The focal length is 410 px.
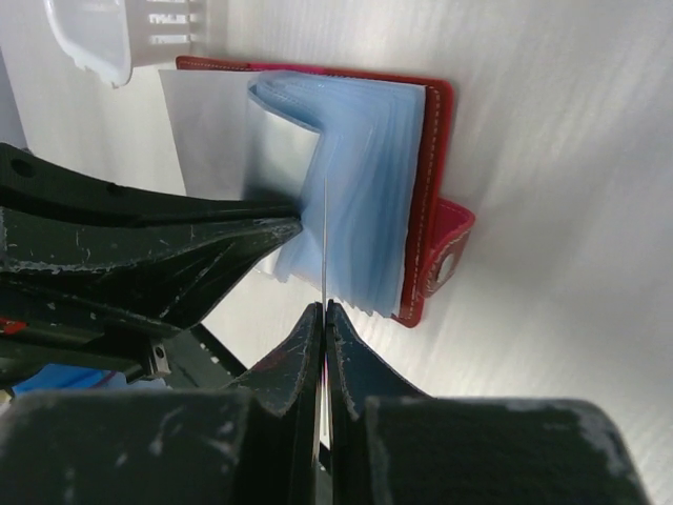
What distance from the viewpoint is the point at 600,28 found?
108 millimetres

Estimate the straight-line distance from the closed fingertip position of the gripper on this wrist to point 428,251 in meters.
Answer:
0.050

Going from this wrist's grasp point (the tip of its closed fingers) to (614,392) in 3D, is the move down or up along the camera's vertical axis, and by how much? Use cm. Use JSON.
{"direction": "down", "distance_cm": 2.6}

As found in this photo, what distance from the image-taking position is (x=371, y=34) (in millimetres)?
154

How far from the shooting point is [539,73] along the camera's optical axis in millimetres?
121

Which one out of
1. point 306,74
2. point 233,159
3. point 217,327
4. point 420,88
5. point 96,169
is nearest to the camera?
point 420,88

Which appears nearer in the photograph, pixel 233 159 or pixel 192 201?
pixel 192 201

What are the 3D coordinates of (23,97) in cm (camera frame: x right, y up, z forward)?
(-38.1, 19.3, 49.6)

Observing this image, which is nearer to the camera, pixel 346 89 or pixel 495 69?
pixel 495 69

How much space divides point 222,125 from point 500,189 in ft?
0.452

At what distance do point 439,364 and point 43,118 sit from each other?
1.707ft

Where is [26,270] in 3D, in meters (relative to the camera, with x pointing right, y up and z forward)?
(-0.097, -0.005, 0.128)

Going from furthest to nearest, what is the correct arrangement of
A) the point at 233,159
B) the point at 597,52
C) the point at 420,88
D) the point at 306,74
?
the point at 233,159 > the point at 306,74 > the point at 420,88 > the point at 597,52

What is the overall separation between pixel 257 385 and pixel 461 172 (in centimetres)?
10.8

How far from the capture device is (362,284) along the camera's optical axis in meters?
0.193

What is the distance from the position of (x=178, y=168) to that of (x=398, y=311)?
194mm

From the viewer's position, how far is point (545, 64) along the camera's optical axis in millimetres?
120

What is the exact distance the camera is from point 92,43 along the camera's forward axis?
23.2 cm

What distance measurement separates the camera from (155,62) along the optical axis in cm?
21.8

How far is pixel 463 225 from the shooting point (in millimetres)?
151

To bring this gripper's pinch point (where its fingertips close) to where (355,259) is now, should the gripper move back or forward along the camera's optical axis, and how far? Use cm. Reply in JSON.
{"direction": "forward", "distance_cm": 4.1}

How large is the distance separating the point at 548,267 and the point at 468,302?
1.40 inches

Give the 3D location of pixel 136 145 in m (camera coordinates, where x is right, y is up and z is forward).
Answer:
(-0.160, 0.088, 0.326)

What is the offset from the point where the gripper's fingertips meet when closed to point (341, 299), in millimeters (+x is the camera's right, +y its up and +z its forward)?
(6, -1, 56)

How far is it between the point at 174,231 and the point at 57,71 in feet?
1.128

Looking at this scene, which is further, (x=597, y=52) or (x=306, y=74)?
(x=306, y=74)

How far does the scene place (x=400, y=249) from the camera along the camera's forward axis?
0.175 meters
